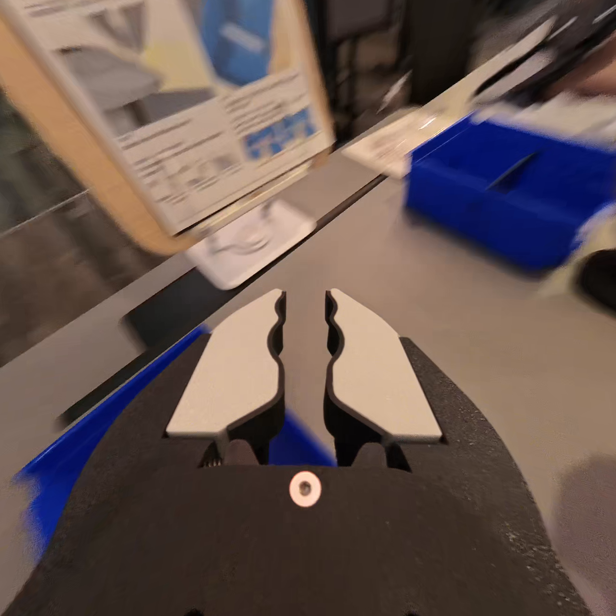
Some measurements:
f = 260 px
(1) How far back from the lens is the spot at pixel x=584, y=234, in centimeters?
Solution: It's about 37.8 centimeters away.
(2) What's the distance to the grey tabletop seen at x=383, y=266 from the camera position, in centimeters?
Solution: Roughly 45.8 centimeters.
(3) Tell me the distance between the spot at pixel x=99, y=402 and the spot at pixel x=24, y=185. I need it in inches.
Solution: I get 124.3 inches.
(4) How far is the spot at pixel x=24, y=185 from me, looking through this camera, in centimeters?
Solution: 228.1 centimeters or so.
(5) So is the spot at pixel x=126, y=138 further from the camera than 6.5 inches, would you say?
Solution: yes
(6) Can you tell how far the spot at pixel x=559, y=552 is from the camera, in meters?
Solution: Close to 0.249 meters.
